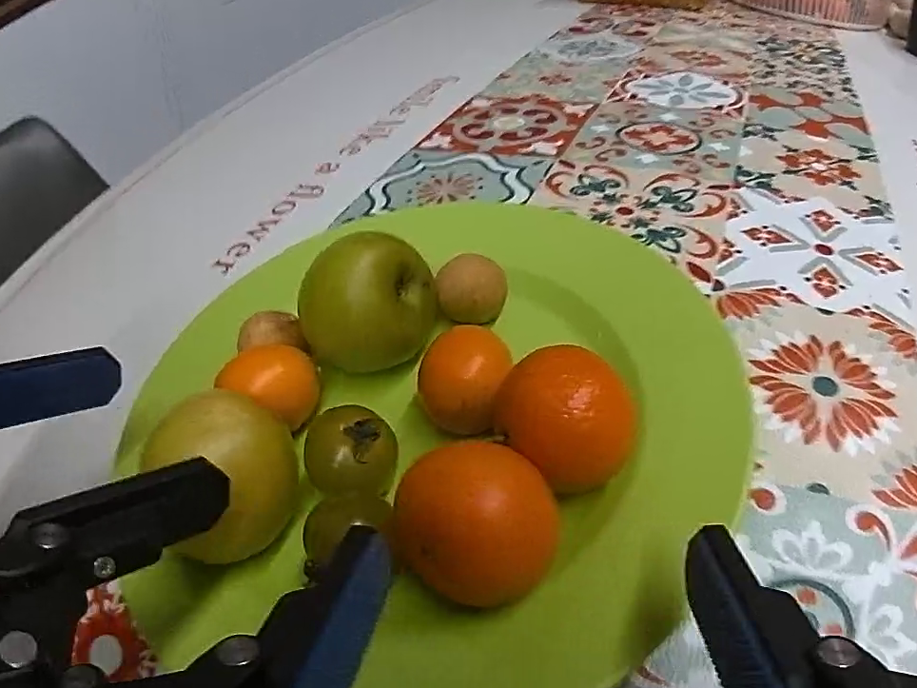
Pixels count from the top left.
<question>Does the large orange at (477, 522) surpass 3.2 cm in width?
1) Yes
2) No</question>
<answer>1</answer>
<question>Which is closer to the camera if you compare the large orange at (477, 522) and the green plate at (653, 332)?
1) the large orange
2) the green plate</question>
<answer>1</answer>
